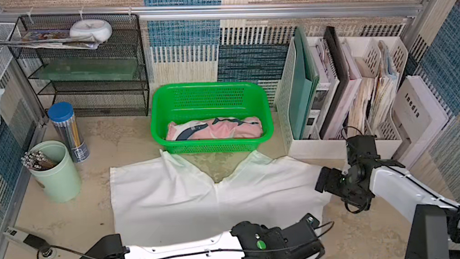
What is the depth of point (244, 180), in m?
1.03
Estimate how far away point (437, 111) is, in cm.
91.9
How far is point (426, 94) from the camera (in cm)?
96.0
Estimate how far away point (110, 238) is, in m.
0.47
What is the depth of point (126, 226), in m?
0.94
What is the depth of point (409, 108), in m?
0.99
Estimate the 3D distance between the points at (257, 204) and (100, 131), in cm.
57.6
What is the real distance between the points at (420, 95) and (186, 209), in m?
0.72
